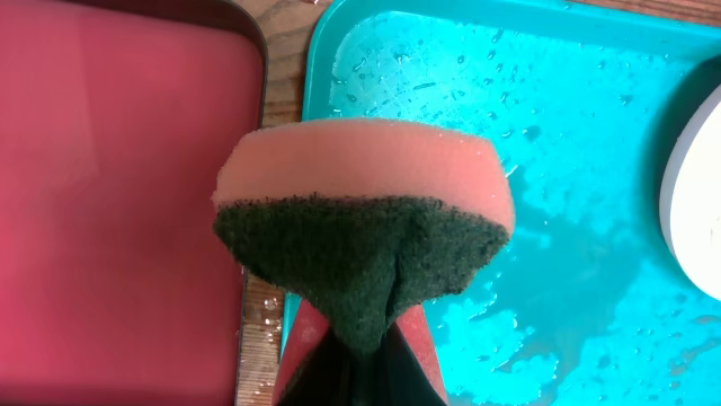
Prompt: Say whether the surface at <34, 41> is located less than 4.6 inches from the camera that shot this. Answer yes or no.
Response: no

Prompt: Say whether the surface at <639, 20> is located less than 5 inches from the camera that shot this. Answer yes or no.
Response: no

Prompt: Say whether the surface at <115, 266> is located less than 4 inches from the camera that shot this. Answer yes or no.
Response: no

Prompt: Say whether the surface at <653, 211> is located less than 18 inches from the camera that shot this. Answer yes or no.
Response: yes

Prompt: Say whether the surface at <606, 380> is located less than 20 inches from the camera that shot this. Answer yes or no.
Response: yes

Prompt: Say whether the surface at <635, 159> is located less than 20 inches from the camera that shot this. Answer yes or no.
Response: yes

